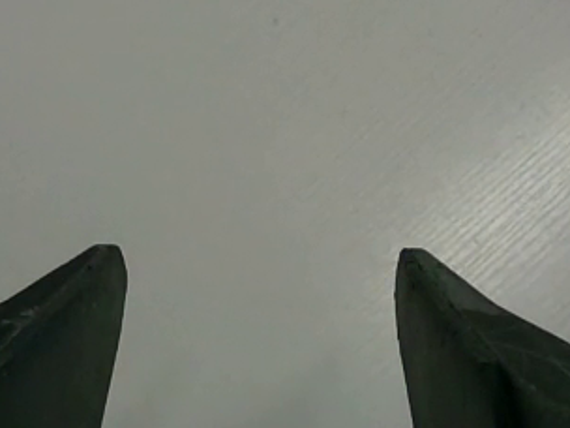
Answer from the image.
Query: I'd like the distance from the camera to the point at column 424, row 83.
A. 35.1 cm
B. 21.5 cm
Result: A
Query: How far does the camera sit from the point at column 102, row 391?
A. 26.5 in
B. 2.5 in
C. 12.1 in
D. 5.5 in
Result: D
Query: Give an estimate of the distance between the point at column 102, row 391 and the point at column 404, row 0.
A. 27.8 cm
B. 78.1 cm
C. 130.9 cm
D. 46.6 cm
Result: A
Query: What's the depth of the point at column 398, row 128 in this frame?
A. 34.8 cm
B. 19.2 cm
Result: A
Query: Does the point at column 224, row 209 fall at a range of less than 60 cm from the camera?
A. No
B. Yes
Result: B
